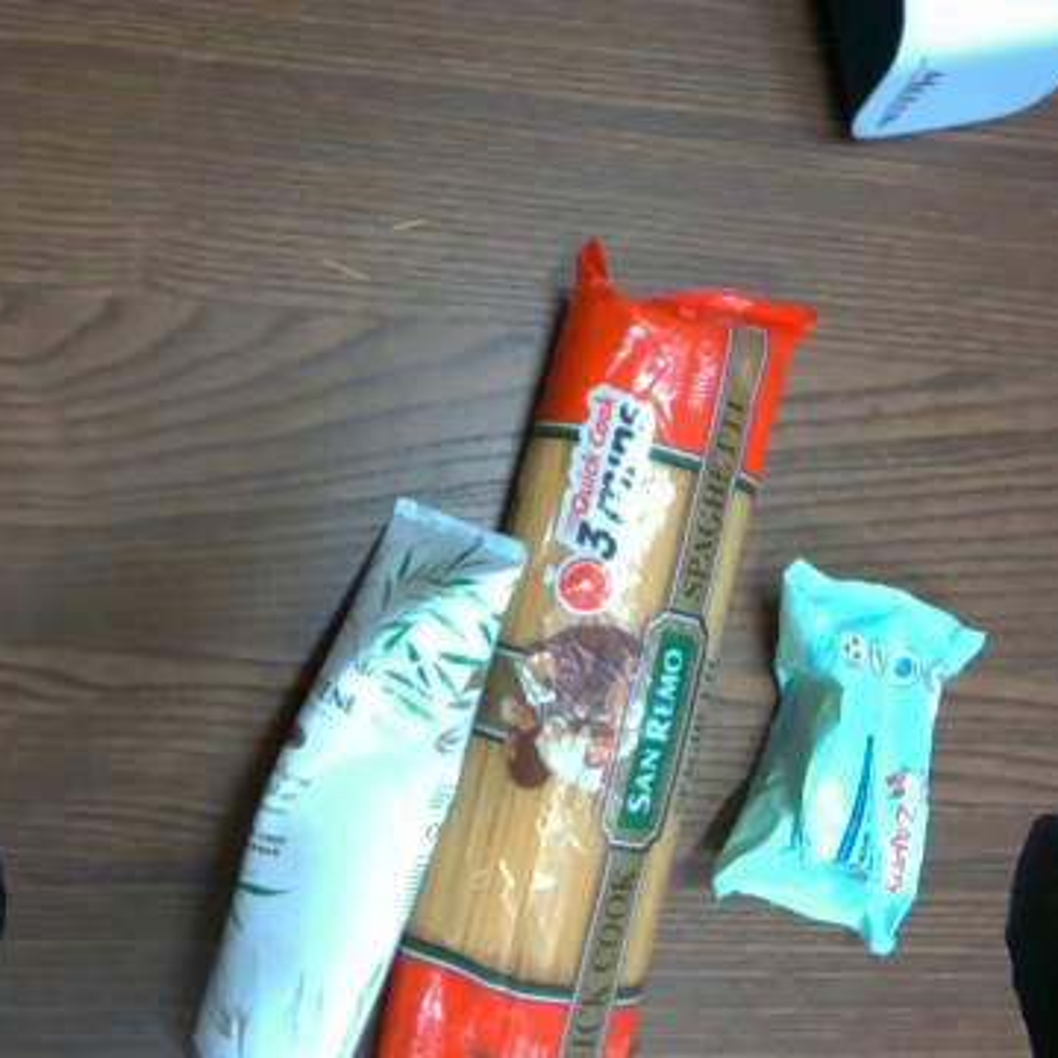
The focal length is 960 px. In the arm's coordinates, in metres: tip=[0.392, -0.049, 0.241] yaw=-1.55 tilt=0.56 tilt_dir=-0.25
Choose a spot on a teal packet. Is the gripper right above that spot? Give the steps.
Teal packet: at (824, 853)
Spot straight below the gripper: (379, 693)
Gap right in the image ≈ 0.144 m
Gap up in the image ≈ -0.053 m
Image right, in the arm's axes = (cos(yaw), sin(yaw)) = (cos(-1.55), sin(-1.55)) = (0.021, -1.000)
Image up, in the arm's axes = (-sin(yaw), cos(yaw)) = (1.000, 0.021)
Move = gap right × image right + gap up × image up = 0.144 × (0.021, -1.000) + (-0.053) × (1.000, 0.021) = (-0.050, -0.145) m
Target = tip + move = (0.392, -0.049) + (-0.050, -0.145) = (0.342, -0.194) m
Length of the move = √((-0.050)² + (-0.145)²) = 0.153 m
Lined up (within 0.02 m)? 0.153 ≥ 0.02, so no
